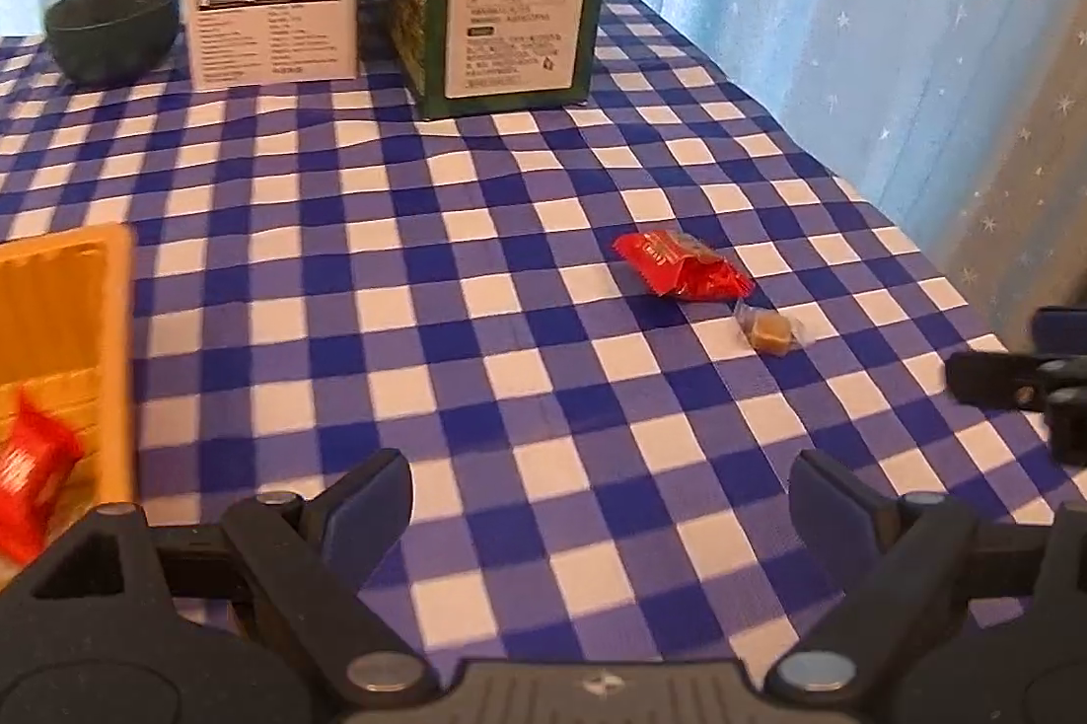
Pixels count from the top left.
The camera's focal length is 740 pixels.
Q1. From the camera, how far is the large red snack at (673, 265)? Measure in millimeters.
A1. From the lens, the large red snack at (673, 265) is about 376 millimeters away.

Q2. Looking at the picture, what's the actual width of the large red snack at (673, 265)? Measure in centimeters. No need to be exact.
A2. From the image, the width of the large red snack at (673, 265) is estimated at 3 centimeters.

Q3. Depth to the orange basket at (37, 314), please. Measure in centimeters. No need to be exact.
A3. From where the picture was taken, the orange basket at (37, 314) is about 27 centimeters away.

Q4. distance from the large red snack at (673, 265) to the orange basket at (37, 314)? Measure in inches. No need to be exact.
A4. The large red snack at (673, 265) and the orange basket at (37, 314) sit about 13 inches from each other.

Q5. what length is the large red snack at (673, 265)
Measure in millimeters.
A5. The length of the large red snack at (673, 265) is about 75 millimeters.

